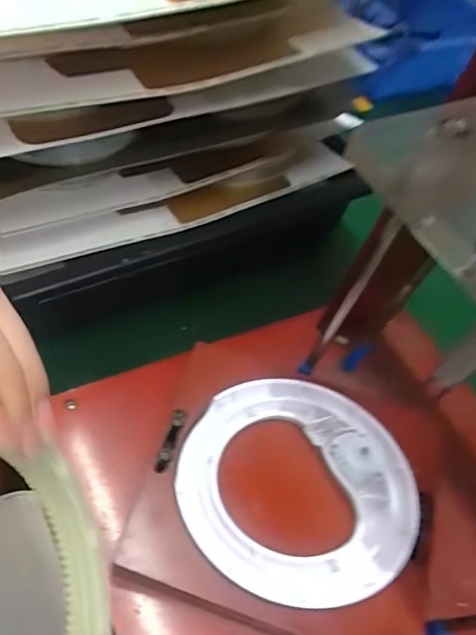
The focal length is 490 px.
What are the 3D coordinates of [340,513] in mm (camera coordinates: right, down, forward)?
(59, 117, 289)

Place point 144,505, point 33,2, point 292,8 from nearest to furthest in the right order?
point 144,505 → point 33,2 → point 292,8

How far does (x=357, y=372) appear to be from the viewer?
0.38 meters

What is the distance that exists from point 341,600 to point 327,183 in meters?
0.34

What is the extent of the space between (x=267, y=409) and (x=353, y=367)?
4.08 inches

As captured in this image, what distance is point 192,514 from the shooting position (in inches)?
9.93

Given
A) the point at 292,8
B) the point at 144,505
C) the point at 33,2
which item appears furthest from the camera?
the point at 292,8

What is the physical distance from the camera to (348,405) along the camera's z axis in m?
0.32

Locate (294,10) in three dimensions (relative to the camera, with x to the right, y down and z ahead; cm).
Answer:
(2.6, -17.3, 35.2)

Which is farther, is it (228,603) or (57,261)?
(57,261)

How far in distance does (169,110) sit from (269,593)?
0.29m

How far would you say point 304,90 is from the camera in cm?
38.9

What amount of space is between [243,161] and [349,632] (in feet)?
1.12

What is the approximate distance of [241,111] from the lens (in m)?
0.37

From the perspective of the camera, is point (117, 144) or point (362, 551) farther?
point (117, 144)

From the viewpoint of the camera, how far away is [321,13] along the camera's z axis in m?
0.37

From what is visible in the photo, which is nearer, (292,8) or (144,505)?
(144,505)

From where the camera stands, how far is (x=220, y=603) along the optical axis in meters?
0.23

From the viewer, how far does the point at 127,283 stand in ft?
1.24

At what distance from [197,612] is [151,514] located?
6.0 centimetres

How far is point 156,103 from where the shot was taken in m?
0.32

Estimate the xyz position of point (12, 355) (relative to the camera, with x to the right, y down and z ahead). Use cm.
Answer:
(-7.9, 1.3, 16.1)

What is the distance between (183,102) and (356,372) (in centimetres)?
21.4
